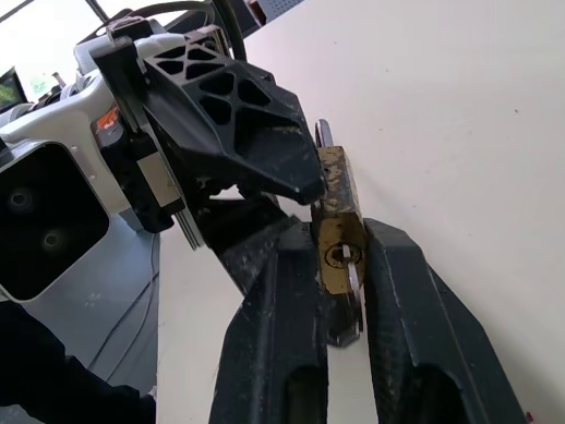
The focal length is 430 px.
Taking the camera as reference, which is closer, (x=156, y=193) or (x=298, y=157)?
(x=298, y=157)

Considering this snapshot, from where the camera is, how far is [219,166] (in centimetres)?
9.4

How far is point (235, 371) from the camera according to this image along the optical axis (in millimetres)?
62

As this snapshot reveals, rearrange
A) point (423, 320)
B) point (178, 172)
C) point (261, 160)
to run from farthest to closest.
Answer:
1. point (178, 172)
2. point (261, 160)
3. point (423, 320)

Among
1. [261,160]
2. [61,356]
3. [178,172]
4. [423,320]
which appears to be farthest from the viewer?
[61,356]

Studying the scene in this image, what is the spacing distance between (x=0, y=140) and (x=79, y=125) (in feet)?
0.079

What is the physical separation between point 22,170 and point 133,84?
0.043 m

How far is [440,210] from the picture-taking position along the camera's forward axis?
0.769ft

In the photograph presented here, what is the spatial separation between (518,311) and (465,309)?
0.134 m

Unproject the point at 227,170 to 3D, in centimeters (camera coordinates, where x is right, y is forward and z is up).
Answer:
(-1.2, 9.4, 0.9)

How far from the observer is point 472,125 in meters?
0.268

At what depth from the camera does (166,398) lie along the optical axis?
0.242 meters

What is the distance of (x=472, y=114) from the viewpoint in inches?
10.83

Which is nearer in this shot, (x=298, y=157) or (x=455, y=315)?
(x=455, y=315)

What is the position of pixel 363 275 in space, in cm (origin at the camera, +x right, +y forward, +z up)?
(1.7, 9.0, -1.3)

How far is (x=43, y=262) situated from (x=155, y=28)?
105 mm

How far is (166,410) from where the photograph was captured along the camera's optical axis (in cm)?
23.6

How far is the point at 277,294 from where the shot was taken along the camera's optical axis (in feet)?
0.226

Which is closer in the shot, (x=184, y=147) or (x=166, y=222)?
(x=184, y=147)

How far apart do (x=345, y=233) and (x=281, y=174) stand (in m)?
0.018

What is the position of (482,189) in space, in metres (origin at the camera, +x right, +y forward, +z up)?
(0.109, 0.230, 0.013)

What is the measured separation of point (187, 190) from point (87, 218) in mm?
36

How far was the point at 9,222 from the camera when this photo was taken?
0.438 feet
